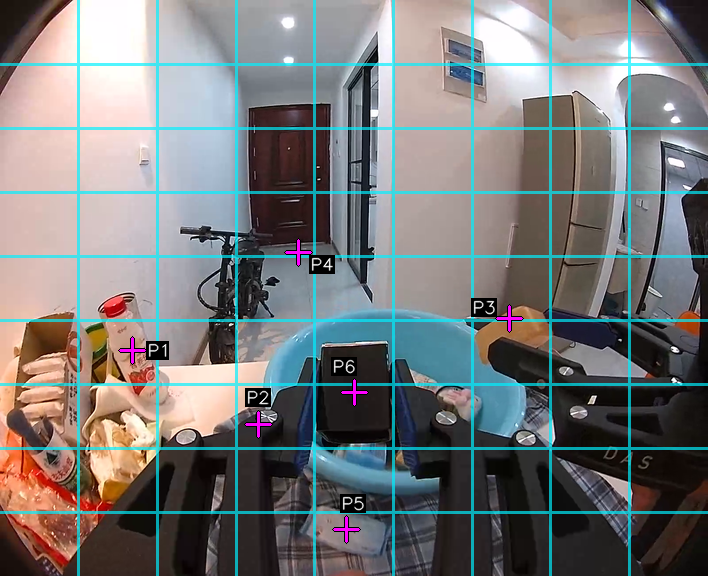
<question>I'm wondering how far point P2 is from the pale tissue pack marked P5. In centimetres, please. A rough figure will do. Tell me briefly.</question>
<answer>Close to 24 cm.</answer>
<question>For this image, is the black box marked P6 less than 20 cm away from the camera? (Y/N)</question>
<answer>Y.</answer>
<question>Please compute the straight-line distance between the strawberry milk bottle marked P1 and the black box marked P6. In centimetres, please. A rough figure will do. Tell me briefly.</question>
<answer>Best guess: 39 cm.</answer>
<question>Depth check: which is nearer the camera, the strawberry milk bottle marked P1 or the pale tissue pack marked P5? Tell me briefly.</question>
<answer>That would be the pale tissue pack.</answer>
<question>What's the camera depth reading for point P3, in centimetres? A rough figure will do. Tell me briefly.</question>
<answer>Its depth is about 13 cm.</answer>
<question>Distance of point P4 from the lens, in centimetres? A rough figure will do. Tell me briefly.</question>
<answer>Estimated at 371 cm.</answer>
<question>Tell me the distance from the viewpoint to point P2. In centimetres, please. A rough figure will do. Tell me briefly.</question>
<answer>Point P2 sits about 7 cm away.</answer>
